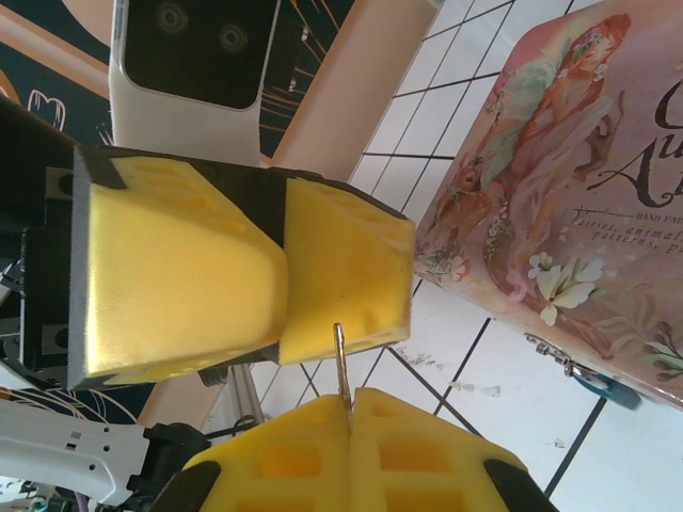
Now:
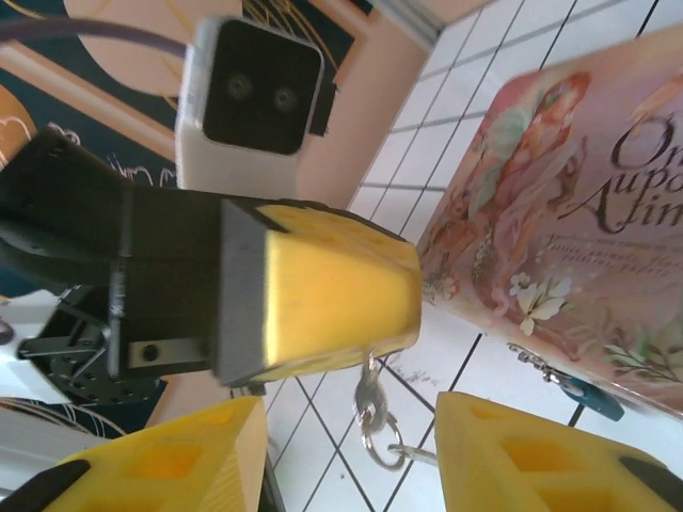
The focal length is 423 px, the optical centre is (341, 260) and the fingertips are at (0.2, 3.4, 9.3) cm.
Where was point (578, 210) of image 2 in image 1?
[613, 179]
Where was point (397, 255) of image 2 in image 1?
[388, 233]
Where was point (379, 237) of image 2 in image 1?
[374, 213]
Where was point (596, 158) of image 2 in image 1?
[635, 117]
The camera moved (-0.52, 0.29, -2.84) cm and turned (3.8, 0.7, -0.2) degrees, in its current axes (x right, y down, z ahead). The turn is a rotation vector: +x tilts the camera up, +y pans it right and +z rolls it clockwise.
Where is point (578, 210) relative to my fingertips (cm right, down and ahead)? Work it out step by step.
Match in image 1: (613, 179)
Lens distortion: small
Corrected for the turn = (613, 179) rotated by (-3.8, -0.7, 0.2) degrees = (603, 209)
Shift in x = 603 - 578 = 25 px
Pixels from centre = 603 - 341 = 262 px
Depth = (focal length × move right - pixels from centre × move ahead) / shift = (423 × (-0.52) - 262 × (-2.84)) / 25 = (-219.96 - (-744.08)) / 25 = 524.12 / 25 = 21.0 cm
Right of the camera = (x - centre x) × depth / focal length = (578 - 341) × 21.0 / 423 = 11.8 cm
Down from the camera = (y - centre y) × depth / focal length = (210 - 260) × 21.0 / 423 = -2.5 cm
From the fingertips = (right, down, depth) - fingertips = (11.8, -2.5, 21.0) - (0.2, 3.4, 9.3) = (11.6, -5.9, 11.7) cm
Between the fingers? no
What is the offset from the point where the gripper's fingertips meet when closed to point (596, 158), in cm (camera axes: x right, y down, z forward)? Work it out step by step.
Match in image 1: (635, 117)
Lens distortion: small
Corrected for the turn = (635, 117) rotated by (-3.8, -0.7, 0.2) degrees = (622, 150)
Shift in x = 622 - 596 = 26 px
Pixels from centre = 622 - 341 = 281 px
Depth = (focal length × move right - pixels from centre × move ahead) / shift = (423 × (-0.52) - 281 × (-2.84)) / 26 = (-219.96 - (-798.04)) / 26 = 578.08 / 26 = 22.2 cm
Right of the camera = (x - centre x) × depth / focal length = (596 - 341) × 22.2 / 423 = 13.4 cm
Down from the camera = (y - centre y) × depth / focal length = (158 - 260) × 22.2 / 423 = -5.4 cm
From the fingertips = (right, down, depth) - fingertips = (13.4, -5.4, 22.2) - (0.2, 3.4, 9.3) = (13.2, -8.8, 12.9) cm
Between the fingers? no
